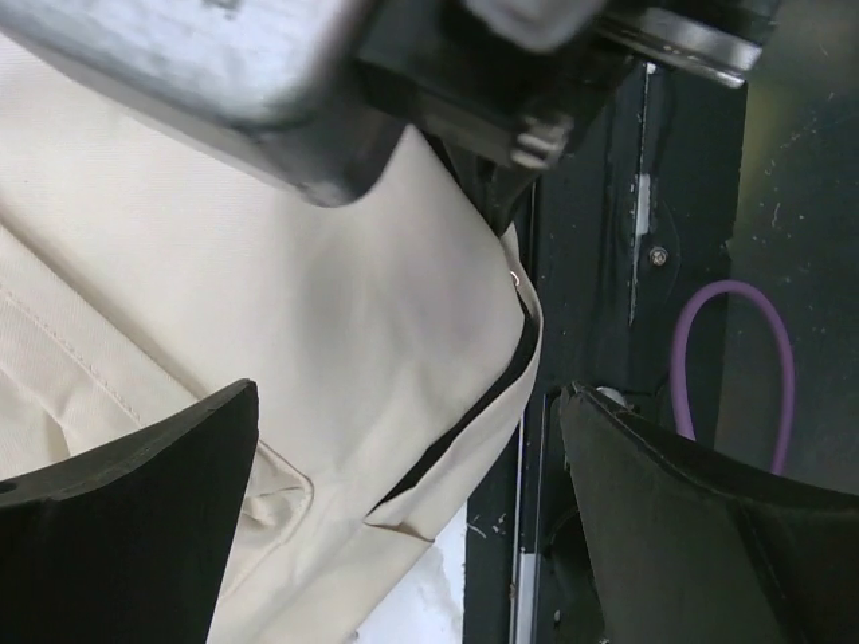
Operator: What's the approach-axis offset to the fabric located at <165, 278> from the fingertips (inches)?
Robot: 3.6 inches in the pointing direction.
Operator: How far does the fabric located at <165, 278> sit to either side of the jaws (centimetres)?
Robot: Estimate: 11.6 centimetres left.
